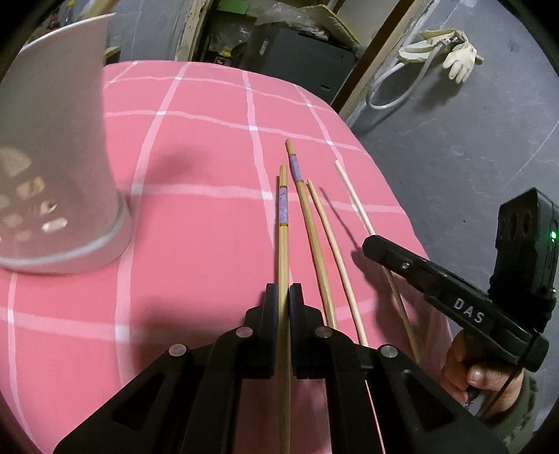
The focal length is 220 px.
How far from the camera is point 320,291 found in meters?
0.150

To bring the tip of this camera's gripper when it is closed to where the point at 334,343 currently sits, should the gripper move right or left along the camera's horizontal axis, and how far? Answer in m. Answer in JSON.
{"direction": "right", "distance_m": 0.020}

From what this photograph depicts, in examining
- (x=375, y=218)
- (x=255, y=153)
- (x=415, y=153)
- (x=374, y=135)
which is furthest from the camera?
(x=374, y=135)

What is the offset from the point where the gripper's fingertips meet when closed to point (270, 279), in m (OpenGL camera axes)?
(-0.006, 0.005, -0.012)

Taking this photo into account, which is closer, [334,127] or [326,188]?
[326,188]

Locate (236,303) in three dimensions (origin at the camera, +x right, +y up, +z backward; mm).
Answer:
(-27, -41, -125)

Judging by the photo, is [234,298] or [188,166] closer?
[234,298]

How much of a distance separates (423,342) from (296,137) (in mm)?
269

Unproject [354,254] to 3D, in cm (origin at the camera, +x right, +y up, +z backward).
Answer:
(6.6, -1.7, -18.3)

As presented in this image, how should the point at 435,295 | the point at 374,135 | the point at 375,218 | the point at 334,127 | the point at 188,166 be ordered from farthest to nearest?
the point at 374,135, the point at 334,127, the point at 375,218, the point at 188,166, the point at 435,295

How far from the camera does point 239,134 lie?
8.15 inches

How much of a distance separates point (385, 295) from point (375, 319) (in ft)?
0.091

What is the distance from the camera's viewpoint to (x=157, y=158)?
0.150 metres

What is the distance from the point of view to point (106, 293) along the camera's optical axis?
9.3 centimetres

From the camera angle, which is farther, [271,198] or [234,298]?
[271,198]

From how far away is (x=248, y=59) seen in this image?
986mm

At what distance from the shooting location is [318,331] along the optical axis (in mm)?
79

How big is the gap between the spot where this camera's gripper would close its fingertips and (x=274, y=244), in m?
0.039

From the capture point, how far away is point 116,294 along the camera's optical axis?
0.096m

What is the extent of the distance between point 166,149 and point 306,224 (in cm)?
13.9

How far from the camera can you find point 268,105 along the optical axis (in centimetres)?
26.2

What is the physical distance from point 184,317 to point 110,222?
0.070m

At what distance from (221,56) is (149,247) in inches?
72.37

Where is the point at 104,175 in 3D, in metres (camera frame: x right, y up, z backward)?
(-0.085, 0.029, -0.074)

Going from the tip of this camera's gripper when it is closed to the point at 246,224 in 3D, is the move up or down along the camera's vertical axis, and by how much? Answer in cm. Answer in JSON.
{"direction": "up", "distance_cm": 4.3}

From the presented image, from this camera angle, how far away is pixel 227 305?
0.122 metres

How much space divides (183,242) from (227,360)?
3.55 inches
